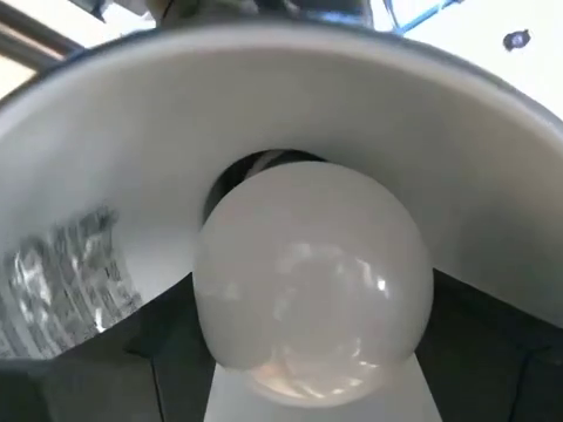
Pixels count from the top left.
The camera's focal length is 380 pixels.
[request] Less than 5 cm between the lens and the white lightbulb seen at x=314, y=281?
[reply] nope
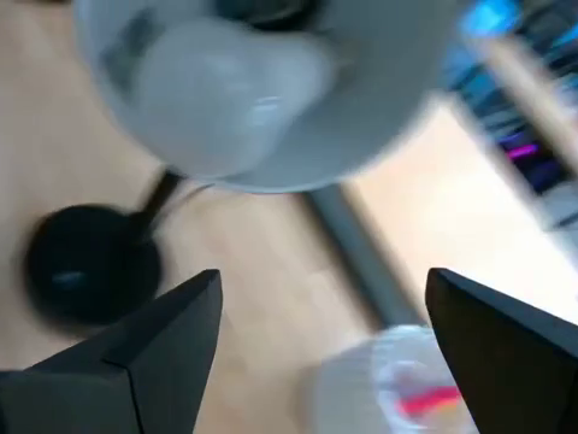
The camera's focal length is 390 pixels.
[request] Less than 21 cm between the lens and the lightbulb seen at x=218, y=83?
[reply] yep
